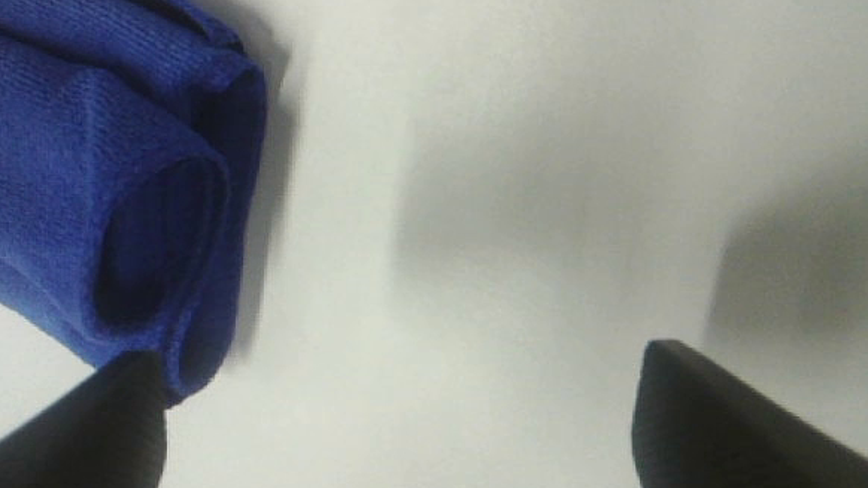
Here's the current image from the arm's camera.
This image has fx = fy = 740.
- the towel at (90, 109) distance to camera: 15 cm.
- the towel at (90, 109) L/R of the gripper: Left.
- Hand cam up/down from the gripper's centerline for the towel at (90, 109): Up.
